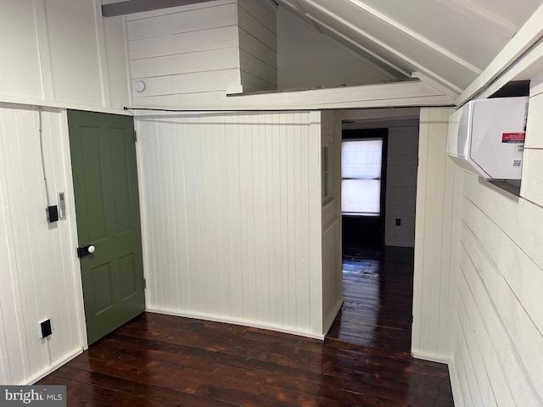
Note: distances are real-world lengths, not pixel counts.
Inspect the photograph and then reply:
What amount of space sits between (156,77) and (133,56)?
0.31 metres

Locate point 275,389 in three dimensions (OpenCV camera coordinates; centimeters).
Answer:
(3, 132, 261)

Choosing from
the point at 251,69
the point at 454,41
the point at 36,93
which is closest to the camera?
the point at 454,41

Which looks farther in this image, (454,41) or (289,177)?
(289,177)

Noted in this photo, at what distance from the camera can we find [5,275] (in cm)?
250

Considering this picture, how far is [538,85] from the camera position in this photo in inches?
44.6

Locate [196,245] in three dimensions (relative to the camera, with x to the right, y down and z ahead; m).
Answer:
(-0.74, 0.41, 3.60)

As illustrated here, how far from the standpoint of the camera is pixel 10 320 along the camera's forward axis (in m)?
2.54

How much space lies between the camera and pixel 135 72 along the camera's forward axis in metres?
3.47

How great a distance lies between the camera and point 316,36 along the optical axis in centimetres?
376

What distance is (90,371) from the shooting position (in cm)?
285

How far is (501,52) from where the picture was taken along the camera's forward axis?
49.6 inches

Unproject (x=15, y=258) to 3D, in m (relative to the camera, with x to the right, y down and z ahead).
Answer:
(-1.78, 0.38, 2.56)

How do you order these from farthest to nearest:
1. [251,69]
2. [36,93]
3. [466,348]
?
[251,69]
[36,93]
[466,348]

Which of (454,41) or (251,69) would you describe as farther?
(251,69)

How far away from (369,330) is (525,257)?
2475mm

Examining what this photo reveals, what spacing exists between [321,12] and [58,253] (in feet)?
8.67

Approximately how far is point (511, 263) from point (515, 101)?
0.58 metres

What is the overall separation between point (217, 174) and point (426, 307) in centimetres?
210

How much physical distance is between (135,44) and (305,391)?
3298 mm

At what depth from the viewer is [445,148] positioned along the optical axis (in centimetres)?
271

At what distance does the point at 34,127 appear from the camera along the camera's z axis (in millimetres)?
2646

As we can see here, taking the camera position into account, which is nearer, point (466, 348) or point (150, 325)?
point (466, 348)
